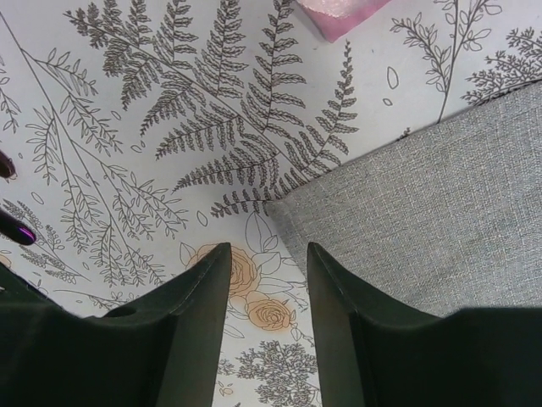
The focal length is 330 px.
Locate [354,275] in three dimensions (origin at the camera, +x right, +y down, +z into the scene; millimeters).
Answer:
(26, 21, 103)

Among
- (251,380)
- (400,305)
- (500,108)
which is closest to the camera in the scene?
(400,305)

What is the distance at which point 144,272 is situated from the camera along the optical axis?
7.70 inches

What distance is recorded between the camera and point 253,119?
14.4cm

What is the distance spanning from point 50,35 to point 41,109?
34 mm

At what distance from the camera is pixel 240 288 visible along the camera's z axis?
0.19 m

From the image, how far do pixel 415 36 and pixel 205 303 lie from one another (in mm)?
119

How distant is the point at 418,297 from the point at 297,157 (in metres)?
0.11

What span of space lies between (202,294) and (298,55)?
3.79 inches

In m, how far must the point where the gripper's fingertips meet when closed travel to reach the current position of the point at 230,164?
0.04

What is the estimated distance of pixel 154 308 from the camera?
76 mm

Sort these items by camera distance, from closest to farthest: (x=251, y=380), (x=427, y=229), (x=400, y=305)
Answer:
(x=400, y=305) < (x=427, y=229) < (x=251, y=380)

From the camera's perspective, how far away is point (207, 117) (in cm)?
14.5

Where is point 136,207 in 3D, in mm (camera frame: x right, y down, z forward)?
(-70, 0, 173)

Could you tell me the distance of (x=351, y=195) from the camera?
15.7 cm

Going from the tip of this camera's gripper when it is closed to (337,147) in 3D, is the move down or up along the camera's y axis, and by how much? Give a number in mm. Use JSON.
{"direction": "up", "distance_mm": 46}

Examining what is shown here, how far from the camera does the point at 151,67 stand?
0.14 m

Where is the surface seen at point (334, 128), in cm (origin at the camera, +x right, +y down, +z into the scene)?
(2.7, -3.4, 14.2)

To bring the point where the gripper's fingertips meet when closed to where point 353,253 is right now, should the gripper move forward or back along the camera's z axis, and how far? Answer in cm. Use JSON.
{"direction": "forward", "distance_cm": 2.4}

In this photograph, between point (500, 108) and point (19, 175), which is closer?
point (500, 108)

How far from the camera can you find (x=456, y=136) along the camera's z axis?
0.450ft

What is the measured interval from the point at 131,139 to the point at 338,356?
129 millimetres

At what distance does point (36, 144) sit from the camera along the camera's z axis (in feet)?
0.53

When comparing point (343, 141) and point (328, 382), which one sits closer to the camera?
point (328, 382)

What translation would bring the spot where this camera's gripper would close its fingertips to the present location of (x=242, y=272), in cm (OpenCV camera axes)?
(-1.5, 1.8, 3.9)

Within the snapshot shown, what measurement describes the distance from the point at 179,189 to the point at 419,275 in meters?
0.13

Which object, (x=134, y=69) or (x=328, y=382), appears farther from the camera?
(x=134, y=69)
